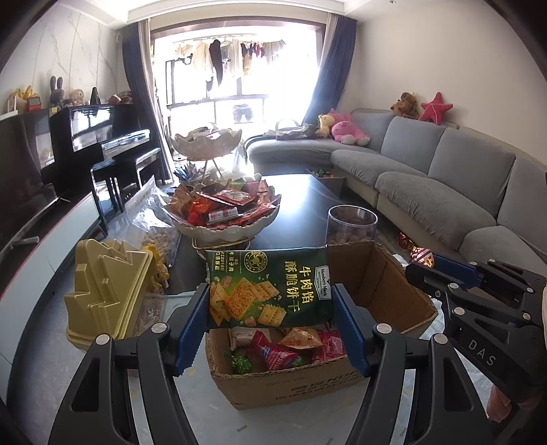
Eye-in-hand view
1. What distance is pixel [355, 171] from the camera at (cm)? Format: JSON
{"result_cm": 141.3}
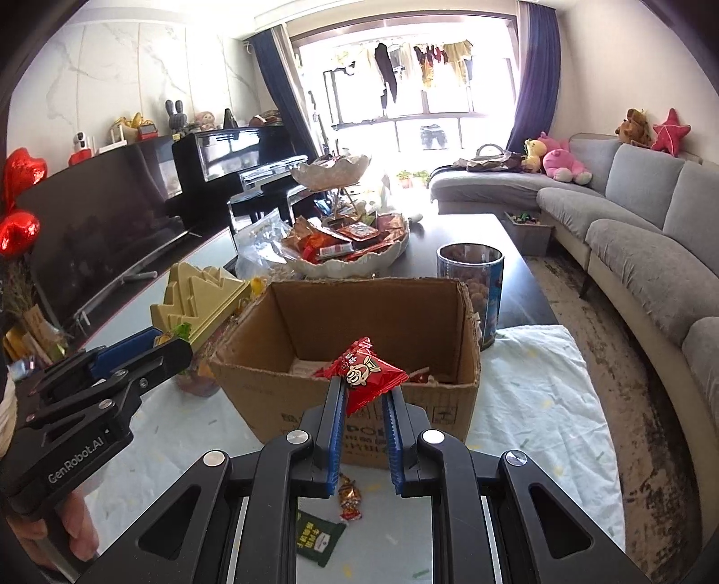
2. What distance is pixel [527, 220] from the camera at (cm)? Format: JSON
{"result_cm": 147.8}
